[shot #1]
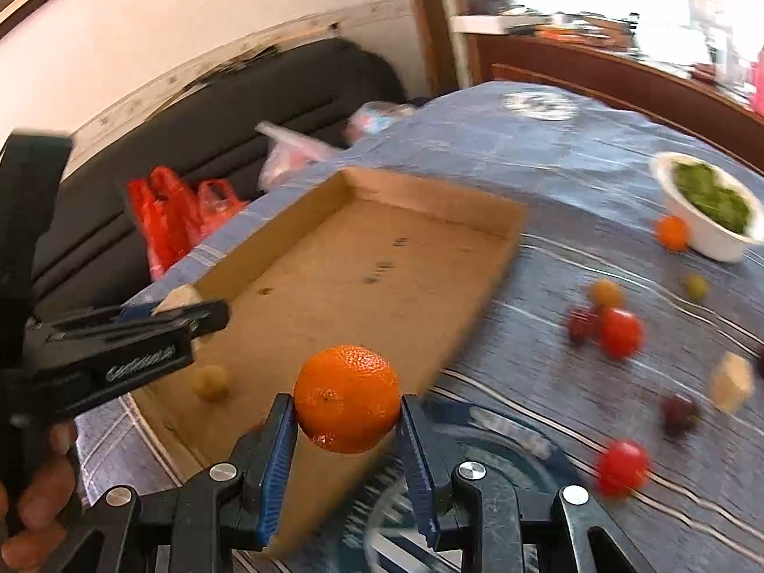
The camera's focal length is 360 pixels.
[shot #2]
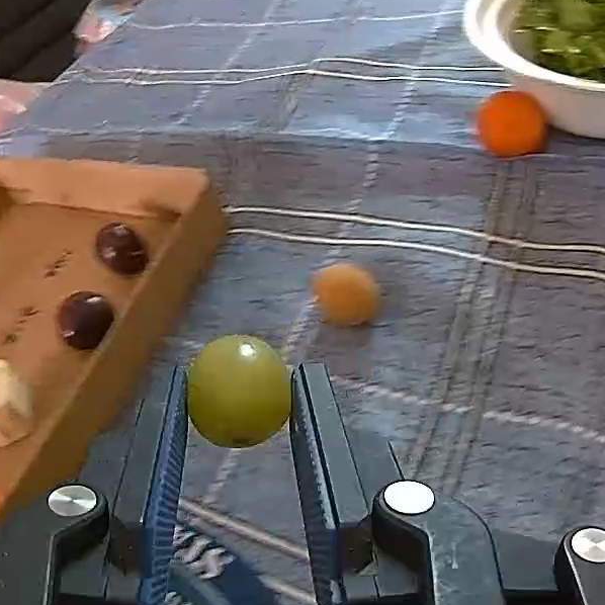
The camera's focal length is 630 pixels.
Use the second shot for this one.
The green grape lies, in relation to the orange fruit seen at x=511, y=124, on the left side of it in the image.
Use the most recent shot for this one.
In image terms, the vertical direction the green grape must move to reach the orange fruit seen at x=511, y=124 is up.
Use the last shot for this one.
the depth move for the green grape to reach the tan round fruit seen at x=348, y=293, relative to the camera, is farther
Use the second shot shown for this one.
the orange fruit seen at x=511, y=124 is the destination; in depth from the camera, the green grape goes farther
